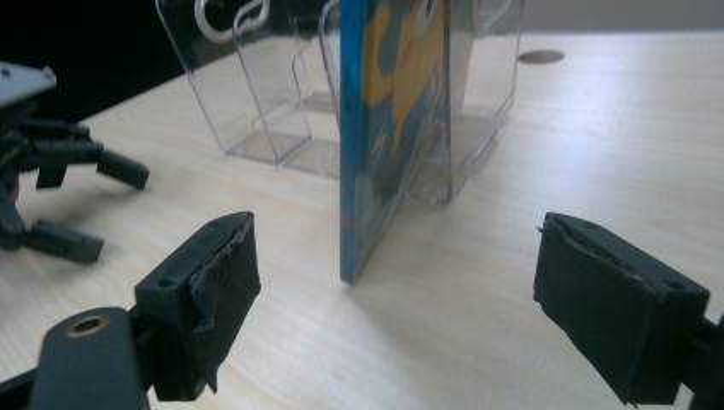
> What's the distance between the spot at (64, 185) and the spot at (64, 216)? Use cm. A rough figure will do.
7 cm or so.
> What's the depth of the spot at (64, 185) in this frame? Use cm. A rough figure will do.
About 37 cm from the camera.
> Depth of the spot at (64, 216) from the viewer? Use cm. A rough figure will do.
33 cm, roughly.
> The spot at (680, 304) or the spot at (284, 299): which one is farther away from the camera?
That's the spot at (284, 299).
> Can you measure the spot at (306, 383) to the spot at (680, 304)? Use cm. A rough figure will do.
Best guess: 15 cm.
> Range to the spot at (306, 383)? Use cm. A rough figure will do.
Somewhere near 17 cm.
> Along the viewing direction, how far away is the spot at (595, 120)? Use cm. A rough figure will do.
Looks like 30 cm.
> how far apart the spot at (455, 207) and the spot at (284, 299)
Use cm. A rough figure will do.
Estimated: 13 cm.
